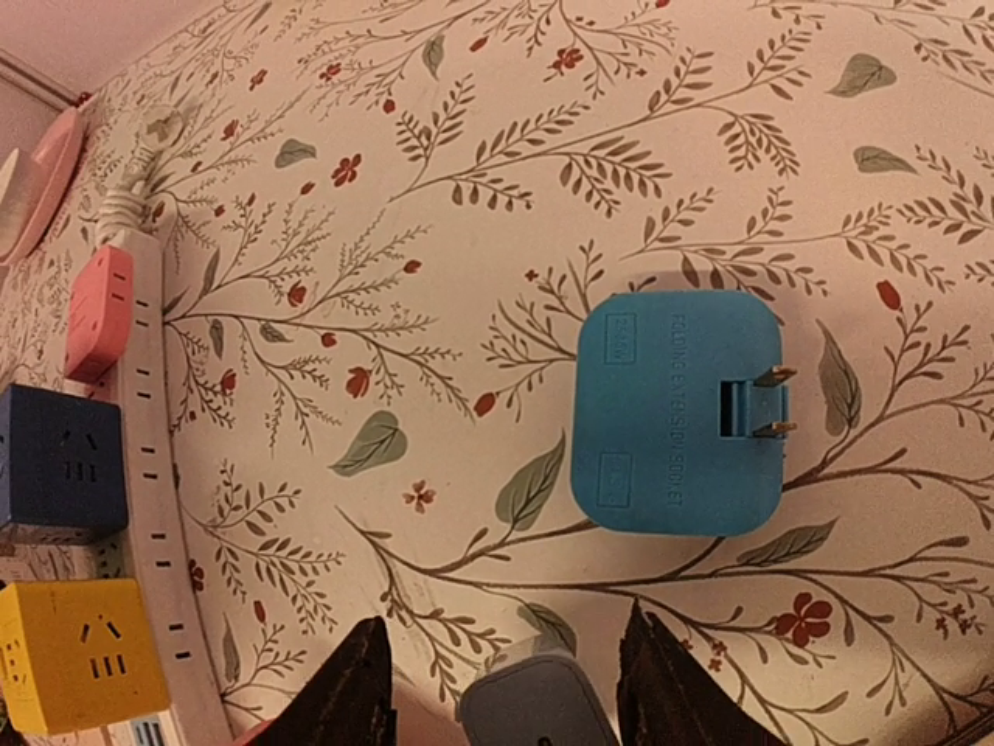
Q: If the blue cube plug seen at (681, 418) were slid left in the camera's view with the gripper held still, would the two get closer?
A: Yes
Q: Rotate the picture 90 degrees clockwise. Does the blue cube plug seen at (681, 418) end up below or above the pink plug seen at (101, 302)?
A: Below
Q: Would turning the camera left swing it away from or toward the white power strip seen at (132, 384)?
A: Toward
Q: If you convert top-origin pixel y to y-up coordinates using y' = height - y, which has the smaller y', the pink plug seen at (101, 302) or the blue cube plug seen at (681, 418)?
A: The blue cube plug
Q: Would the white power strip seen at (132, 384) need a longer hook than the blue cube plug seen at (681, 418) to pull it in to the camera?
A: Yes
